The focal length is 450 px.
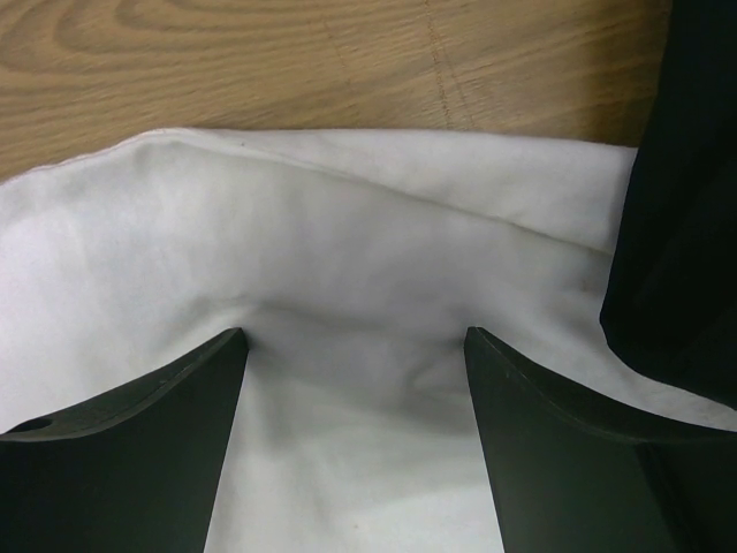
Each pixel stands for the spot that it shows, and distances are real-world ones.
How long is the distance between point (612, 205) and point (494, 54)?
58mm

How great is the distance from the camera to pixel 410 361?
0.510 ft

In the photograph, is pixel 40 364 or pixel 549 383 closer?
pixel 549 383

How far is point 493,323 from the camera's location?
153 millimetres

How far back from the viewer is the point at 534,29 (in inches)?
5.23

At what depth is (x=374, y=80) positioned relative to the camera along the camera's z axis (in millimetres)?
135

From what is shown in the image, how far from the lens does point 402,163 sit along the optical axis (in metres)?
0.14

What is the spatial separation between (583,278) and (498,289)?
0.093 feet

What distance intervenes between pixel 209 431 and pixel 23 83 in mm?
118

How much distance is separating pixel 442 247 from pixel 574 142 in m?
0.05

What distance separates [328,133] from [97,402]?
9.4cm

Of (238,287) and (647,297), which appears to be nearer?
(647,297)

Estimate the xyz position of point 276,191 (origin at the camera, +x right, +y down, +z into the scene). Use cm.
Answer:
(-3.0, -2.7, 14.2)

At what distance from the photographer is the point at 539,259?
0.485 feet

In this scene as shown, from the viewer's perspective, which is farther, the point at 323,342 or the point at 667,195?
the point at 323,342

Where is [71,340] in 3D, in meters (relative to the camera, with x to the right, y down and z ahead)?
(-0.102, 0.021, 0.152)

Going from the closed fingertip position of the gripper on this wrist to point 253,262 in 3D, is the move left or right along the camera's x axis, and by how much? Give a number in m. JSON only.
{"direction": "left", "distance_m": 0.032}

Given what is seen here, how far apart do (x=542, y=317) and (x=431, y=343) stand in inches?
1.52

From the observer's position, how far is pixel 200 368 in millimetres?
110

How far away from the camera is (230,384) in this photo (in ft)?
0.43

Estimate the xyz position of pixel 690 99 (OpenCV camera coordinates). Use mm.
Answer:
(76, -43, 106)

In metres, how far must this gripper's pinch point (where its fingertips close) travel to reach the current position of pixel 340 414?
0.03

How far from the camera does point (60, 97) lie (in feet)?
0.45

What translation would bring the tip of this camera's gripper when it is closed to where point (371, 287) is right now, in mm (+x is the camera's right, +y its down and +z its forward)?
(6, -17, 0)

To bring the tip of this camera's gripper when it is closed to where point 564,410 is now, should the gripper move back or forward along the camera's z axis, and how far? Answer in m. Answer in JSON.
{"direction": "back", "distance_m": 0.069}
